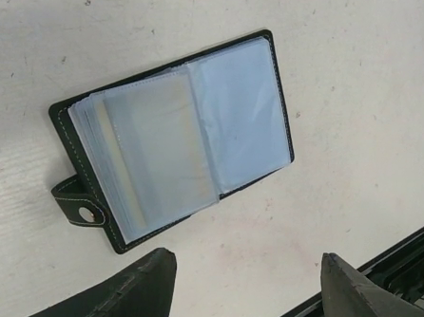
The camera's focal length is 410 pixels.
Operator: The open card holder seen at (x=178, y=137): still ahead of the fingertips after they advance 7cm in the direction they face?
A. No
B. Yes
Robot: B
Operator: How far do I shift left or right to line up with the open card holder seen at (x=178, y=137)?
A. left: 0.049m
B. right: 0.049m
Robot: A
